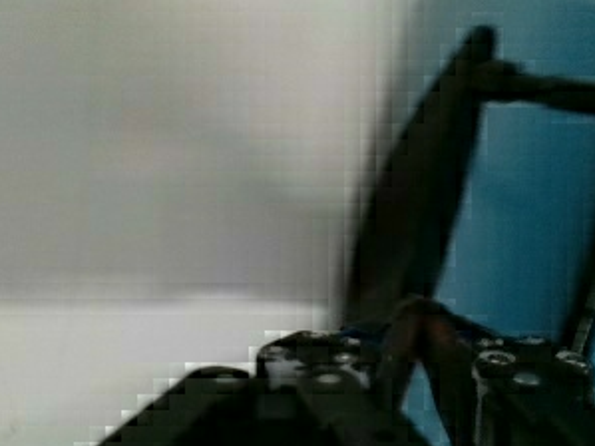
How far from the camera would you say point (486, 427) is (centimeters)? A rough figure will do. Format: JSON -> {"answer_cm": 13}
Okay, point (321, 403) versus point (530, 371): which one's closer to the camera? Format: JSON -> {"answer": "point (321, 403)"}
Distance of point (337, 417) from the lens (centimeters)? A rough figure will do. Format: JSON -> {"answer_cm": 10}
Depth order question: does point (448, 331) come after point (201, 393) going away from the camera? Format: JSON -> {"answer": true}
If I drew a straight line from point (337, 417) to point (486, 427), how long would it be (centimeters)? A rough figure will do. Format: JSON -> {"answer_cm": 5}
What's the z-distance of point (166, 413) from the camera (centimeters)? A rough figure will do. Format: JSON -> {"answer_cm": 10}
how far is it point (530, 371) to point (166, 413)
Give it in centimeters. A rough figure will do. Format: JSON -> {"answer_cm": 7}
